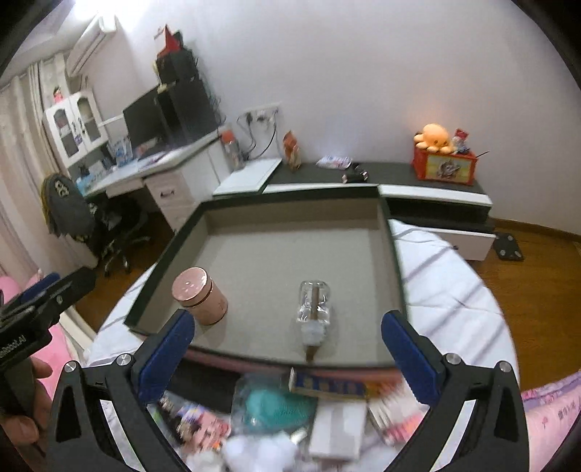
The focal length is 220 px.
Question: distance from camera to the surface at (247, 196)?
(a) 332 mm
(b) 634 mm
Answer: a

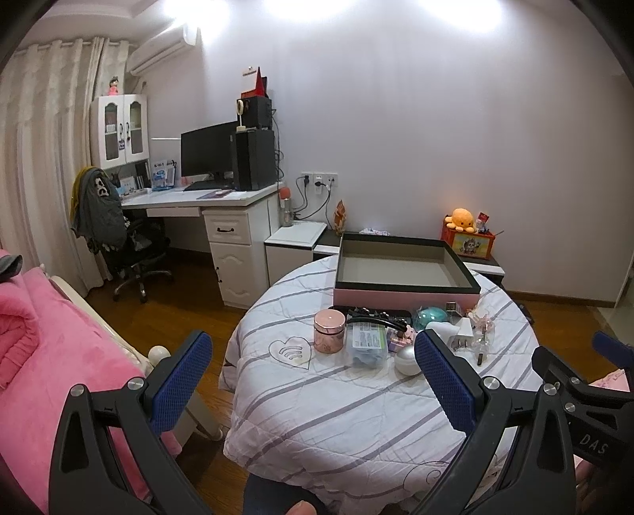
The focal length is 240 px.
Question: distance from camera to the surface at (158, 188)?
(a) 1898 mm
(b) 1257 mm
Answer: a

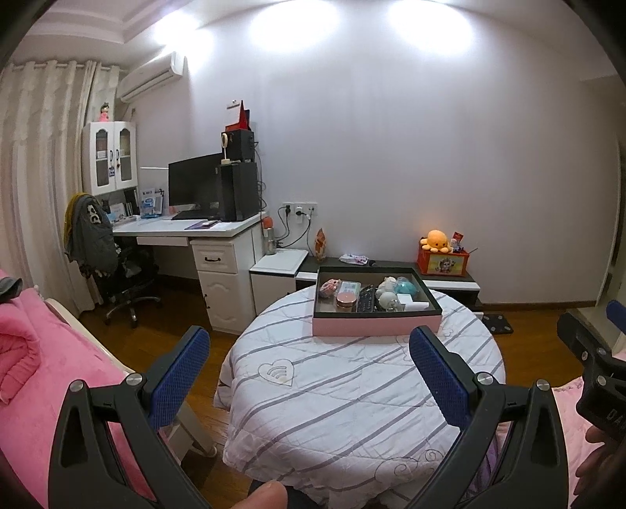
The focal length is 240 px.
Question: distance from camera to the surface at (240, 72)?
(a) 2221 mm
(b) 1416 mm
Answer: b

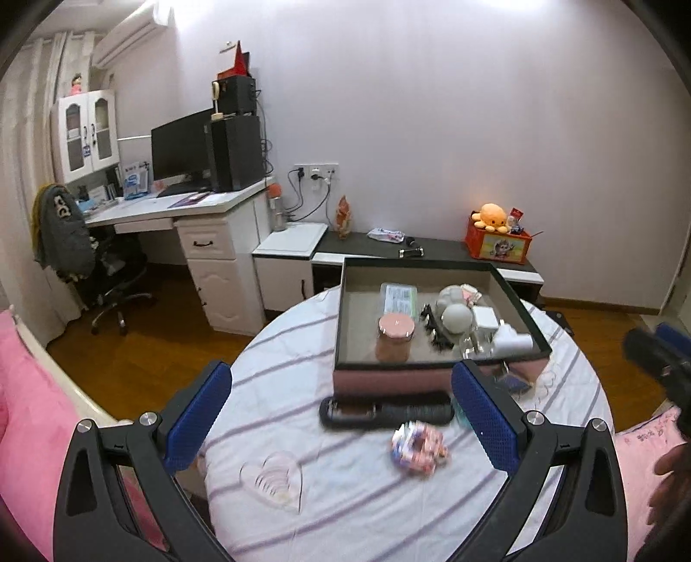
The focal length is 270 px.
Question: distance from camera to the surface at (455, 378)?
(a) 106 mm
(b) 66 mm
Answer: a

